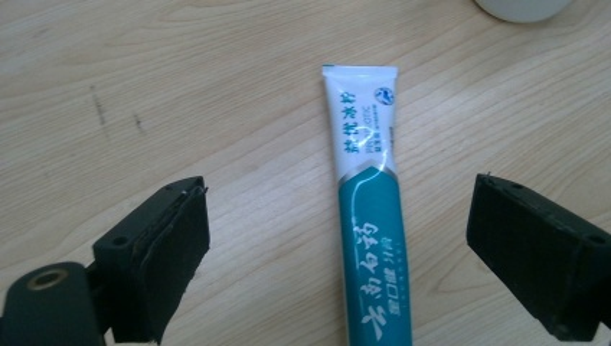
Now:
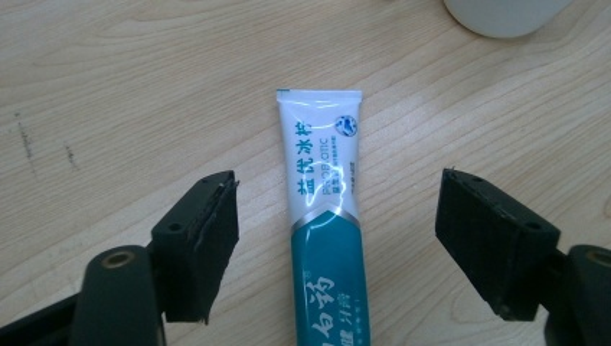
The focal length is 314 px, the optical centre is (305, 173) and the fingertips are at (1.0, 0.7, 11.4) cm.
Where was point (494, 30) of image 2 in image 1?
[516, 16]
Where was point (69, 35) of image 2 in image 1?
[136, 19]
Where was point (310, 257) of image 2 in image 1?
[357, 205]
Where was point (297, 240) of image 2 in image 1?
[345, 191]
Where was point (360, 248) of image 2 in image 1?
[399, 199]
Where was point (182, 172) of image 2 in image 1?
[237, 137]
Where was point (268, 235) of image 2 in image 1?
[315, 192]
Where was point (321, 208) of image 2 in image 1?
[365, 164]
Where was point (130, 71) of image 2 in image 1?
[190, 50]
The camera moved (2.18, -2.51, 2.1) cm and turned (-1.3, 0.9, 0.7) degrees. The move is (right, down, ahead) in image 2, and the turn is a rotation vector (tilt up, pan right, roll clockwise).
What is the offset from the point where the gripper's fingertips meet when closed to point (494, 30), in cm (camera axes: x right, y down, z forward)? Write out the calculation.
Same point in image 1: (516, 16)
Lens distortion: small
Corrected for the turn = (516, 16) rotated by (1.3, -0.9, -0.7) degrees = (509, 6)
Shift in y = 6 − 30 = -24 px
Pixels from centre = 6 − 173 = -167 px
Depth = (focal length × move down − pixels from centre × move ahead) / shift = (314 × (-2.51) − (-167) × 2.1) / (-24) = (-788.14 − (-350.7)) / (-24) = -437.44 / (-24) = 18.2 cm
Right of the camera = (x − centre x) × depth / focal length = (494 − 305) × 18.2 / 314 = 11.0 cm
Down from the camera = (y − centre y) × depth / focal length = (30 − 173) × 18.2 / 314 = -8.3 cm
From the fingertips = (right, down, depth) − fingertips = (11.0, -8.3, 18.2) − (1.0, 0.7, 11.4) = (10.0, -9.0, 6.8) cm
Between the fingers? no
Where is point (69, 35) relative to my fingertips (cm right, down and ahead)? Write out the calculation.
Same point in image 1: (136, 19)
Lens distortion: small
Corrected for the turn = (136, 19) rotated by (1.3, -0.9, -0.7) degrees = (126, 11)
Shift in x = 126 − 69 = 57 px
Pixels from centre = 126 − 305 = -179 px
Depth = (focal length × move right − pixels from centre × move ahead) / shift = (314 × 2.18 − (-179) × 2.1) / 57 = (684.52 − (-375.9)) / 57 = 1060.42 / 57 = 18.6 cm
Right of the camera ≈ -14.1 cm
Down from the camera ≈ -8.3 cm
From the fingertips = (right, down, depth) − fingertips = (-14.1, -8.3, 18.6) − (1.0, 0.7, 11.4) = (-15.1, -9.0, 7.2) cm
Between the fingers? no
